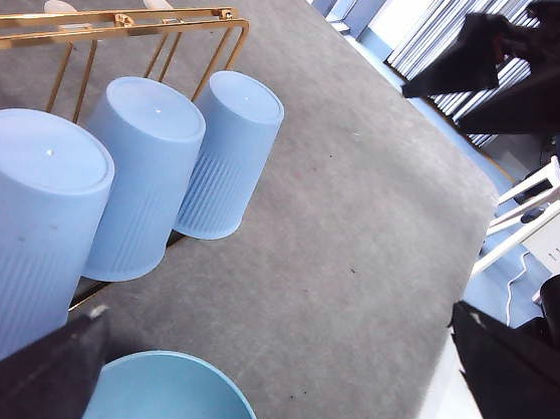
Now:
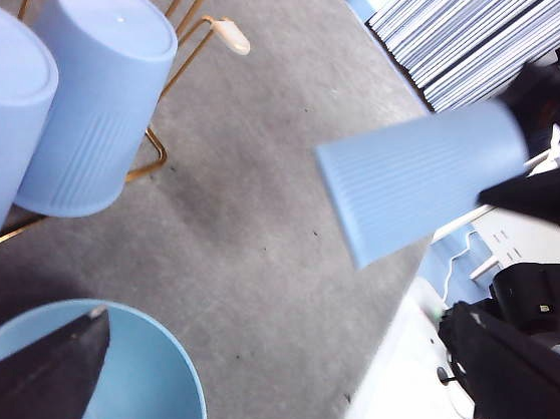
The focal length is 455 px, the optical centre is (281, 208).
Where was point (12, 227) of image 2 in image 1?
[81, 296]
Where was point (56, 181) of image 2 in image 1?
[116, 251]
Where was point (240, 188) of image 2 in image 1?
[276, 237]
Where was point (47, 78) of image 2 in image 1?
[106, 169]
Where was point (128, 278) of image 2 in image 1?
[184, 330]
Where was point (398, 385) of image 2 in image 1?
[457, 414]
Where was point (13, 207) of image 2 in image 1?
[82, 279]
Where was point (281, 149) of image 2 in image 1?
[311, 196]
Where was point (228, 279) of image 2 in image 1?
[274, 323]
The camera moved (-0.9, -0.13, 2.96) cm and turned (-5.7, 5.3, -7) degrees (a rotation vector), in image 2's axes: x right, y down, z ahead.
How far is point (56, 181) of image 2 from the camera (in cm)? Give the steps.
Match in image 1: (116, 251)
Lens distortion: small
Without the rotation = (116, 251) rotated by (5.7, -5.3, 7) degrees = (66, 183)
Parallax in x = 66 - 56 = 10 px
Pixels from centre = 66 - 281 = -215 px
Depth = (focal length · move right - pixels from centre · move ahead) / parallax = (455 · (-0.9) - (-215) · 2.96) / 10 = (-409.5 - (-636.4)) / 10 = 226.9 / 10 = 22.7 cm
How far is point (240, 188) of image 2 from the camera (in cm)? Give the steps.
Match in image 1: (276, 237)
Lens distortion: small
Without the rotation = (276, 237) rotated by (5.7, -5.3, 7) degrees = (233, 188)
Parallax in x = 233 - 240 = -7 px, too small to triangulate
Depth by eye ≈ 43.3 cm
